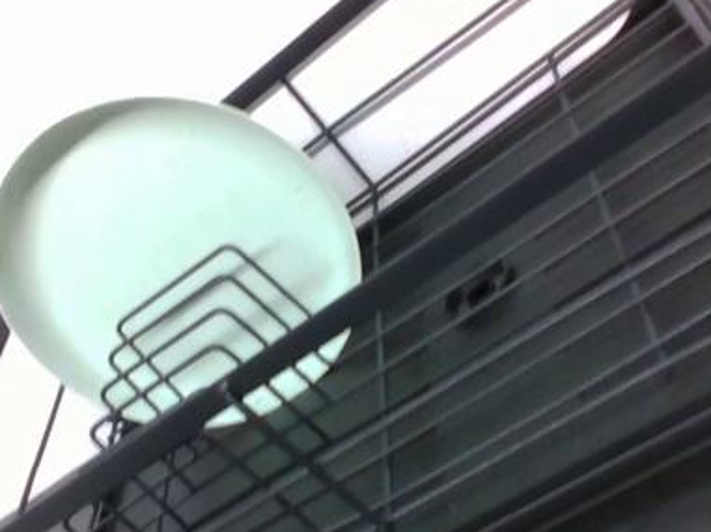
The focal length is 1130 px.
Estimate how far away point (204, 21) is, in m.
0.65
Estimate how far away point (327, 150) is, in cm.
72.9
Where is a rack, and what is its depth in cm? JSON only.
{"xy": [618, 266], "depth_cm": 51.6}
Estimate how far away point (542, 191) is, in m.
0.38
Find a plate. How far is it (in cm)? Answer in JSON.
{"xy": [137, 191], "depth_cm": 59.5}
